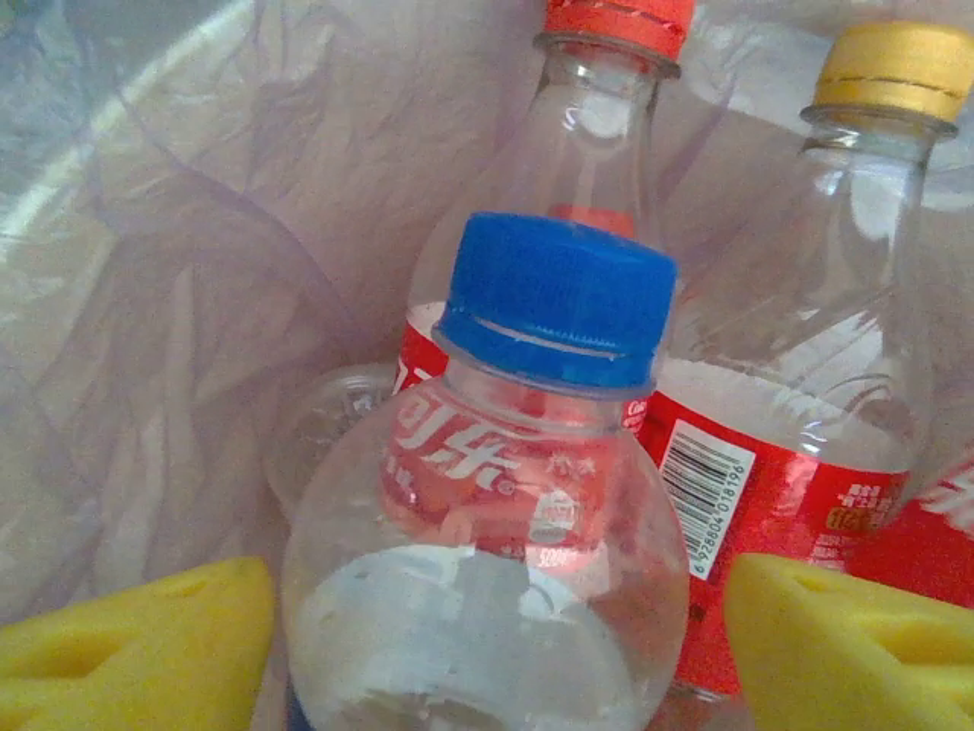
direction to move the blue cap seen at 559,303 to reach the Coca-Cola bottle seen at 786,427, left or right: right
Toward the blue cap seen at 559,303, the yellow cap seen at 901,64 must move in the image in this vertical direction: down.
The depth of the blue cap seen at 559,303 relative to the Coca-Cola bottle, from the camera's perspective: closer.
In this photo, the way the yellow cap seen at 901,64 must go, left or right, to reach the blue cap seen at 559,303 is left.
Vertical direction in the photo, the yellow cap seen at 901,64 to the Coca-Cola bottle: down.
